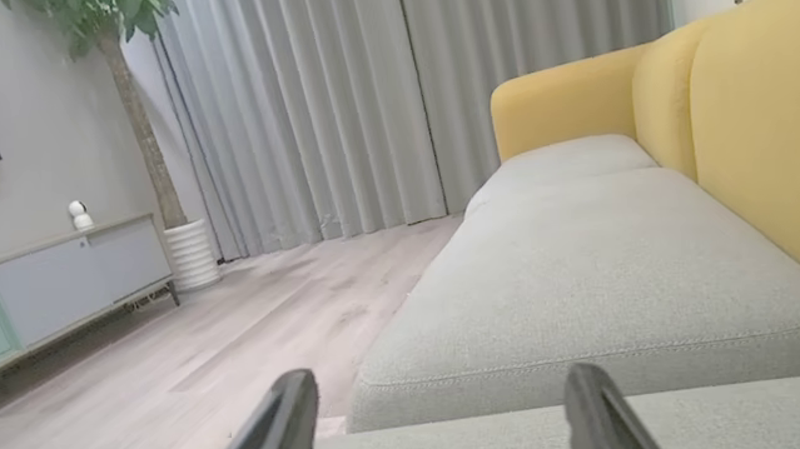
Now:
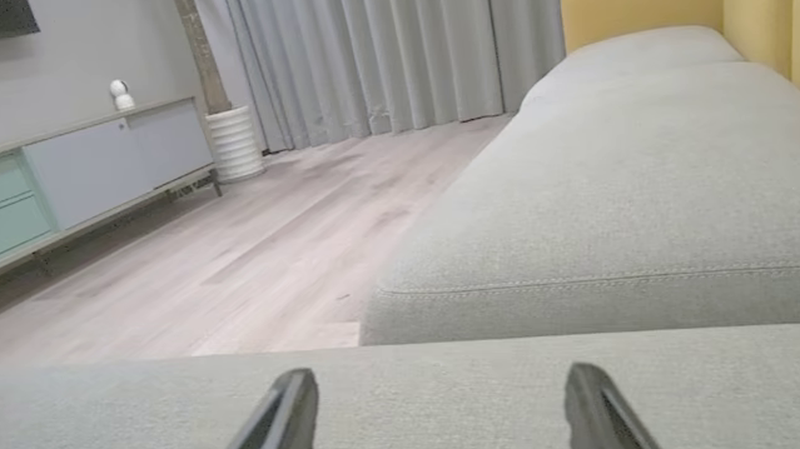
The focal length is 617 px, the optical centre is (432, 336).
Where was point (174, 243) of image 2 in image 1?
[136, 354]
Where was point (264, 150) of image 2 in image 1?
[219, 259]
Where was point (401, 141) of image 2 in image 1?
[353, 245]
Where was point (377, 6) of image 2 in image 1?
[324, 125]
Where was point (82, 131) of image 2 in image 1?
[44, 251]
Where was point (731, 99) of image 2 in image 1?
[648, 203]
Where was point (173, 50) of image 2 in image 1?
[130, 171]
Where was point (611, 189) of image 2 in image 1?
[555, 286]
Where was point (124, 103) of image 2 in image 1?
[83, 222]
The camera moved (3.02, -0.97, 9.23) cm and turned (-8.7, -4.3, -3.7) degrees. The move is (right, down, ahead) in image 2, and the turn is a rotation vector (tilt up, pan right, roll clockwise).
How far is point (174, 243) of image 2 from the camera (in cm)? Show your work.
In image 1: (136, 354)
Lens distortion: small
With the camera's turn undone = (136, 354) rotated by (8.7, 4.3, 3.7) degrees = (191, 244)
Parallax in x = 191 − 174 = 17 px
Pixels from centre = 191 − 432 = -241 px
Depth = (focal length × move right − pixels from centre × move ahead) / parallax = (617 × 3.02 − (-241) × 9.23) / 17 = (1863.34 − (-2224.43)) / 17 = 4087.77 / 17 = 240.5 cm
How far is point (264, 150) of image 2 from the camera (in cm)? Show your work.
In image 1: (219, 259)
Lens distortion: small
With the camera's turn undone = (219, 259) rotated by (8.7, 4.3, 3.7) degrees = (272, 152)
Parallax in x = 272 − 264 = 8 px, too small to triangulate
Estimated depth ≈ 416.3 cm
